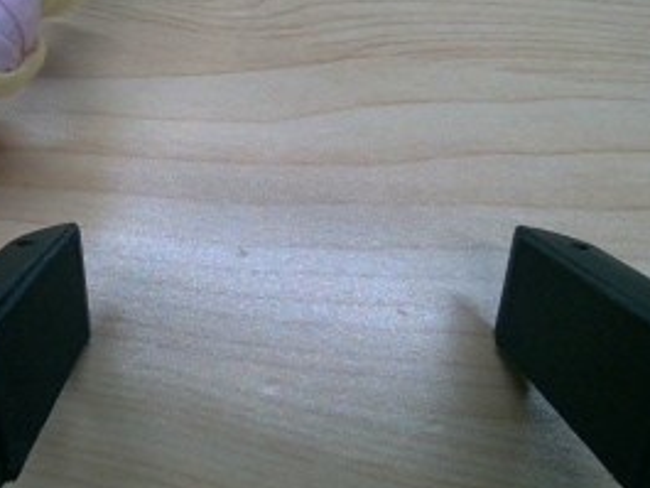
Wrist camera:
**Question:** How far is the point at (349, 89) from where the picture was taken?
**Answer:** 12.9cm

**Question:** Estimate the extra distance from the camera to the point at (491, 167) compared with the point at (300, 459).
**Answer:** 3.3cm

**Question:** Give the 3D distance separating the point at (499, 462) and the point at (126, 11).
**Answer:** 13.3cm

**Question:** I want to know how far the point at (494, 91) is from the camera.
**Answer:** 13.4cm

**Question:** Between the point at (491, 167) and the point at (165, 418), how far is it?
**Answer:** 8.6cm

